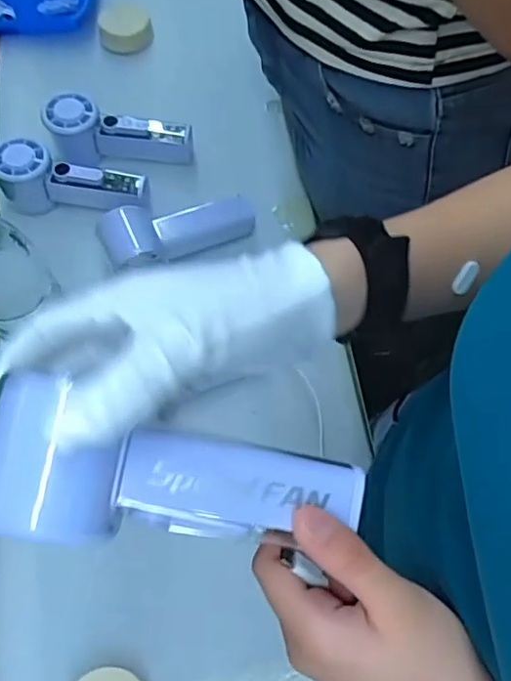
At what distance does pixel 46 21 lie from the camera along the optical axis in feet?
2.579

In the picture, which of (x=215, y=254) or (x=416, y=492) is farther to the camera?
(x=215, y=254)

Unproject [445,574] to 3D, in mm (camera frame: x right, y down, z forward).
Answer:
(84, 103, 252)

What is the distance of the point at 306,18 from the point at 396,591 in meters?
0.414

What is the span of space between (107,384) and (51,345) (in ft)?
0.180

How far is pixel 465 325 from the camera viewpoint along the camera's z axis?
8.67 inches

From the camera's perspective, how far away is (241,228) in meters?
0.620

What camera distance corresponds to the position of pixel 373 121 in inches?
18.79

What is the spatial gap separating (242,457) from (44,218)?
511mm

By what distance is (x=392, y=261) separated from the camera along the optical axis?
10.53 inches

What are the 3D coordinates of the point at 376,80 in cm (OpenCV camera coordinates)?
(9.2, -19.4, 45.2)

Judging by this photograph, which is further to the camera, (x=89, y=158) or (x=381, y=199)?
(x=89, y=158)

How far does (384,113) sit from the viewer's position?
0.467 meters

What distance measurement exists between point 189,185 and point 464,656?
1.944 feet

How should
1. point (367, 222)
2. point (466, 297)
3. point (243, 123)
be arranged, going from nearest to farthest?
1. point (367, 222)
2. point (466, 297)
3. point (243, 123)

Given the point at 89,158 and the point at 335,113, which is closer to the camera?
the point at 335,113

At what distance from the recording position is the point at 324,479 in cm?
24.8

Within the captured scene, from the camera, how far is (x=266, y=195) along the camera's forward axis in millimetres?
1060

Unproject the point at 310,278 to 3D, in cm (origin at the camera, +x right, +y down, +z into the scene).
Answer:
(2.3, -2.5, 24.8)

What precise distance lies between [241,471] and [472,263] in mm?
161

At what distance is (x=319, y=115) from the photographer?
20.73 inches

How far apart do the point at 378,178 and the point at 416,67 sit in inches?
4.17

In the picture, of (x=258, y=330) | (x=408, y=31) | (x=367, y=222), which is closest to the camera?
(x=258, y=330)
